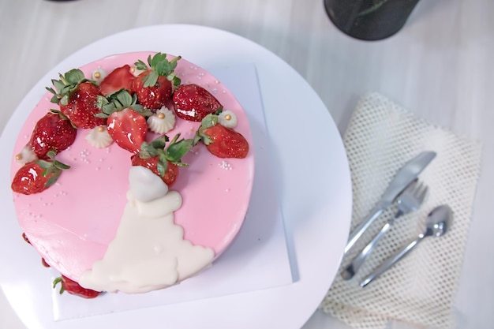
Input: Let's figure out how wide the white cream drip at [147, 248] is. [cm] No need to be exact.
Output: roughly 10 centimeters
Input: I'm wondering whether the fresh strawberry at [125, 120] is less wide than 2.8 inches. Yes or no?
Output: Yes.
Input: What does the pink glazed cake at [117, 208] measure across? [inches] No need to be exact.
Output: It's about 8 inches across.
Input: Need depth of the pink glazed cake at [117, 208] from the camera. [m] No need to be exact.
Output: 0.58 meters.
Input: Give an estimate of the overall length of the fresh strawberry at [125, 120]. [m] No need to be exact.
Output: I'd say 0.05 meters.
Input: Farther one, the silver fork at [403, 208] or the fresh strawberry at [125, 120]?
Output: The silver fork, I'd say.
